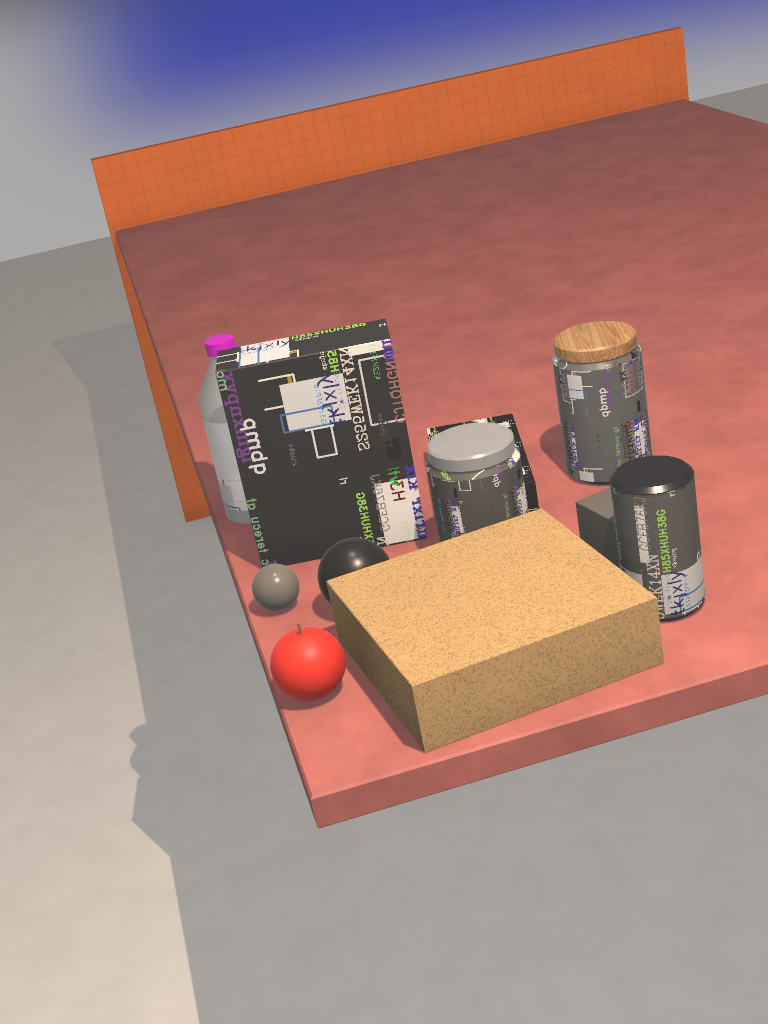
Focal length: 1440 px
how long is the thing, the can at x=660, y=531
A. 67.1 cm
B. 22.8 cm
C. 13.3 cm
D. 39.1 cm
C. 13.3 cm
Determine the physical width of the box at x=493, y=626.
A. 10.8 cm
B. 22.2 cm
B. 22.2 cm
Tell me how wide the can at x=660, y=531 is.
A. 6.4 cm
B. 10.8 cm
A. 6.4 cm
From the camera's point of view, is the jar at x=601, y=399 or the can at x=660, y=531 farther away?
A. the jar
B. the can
A. the jar
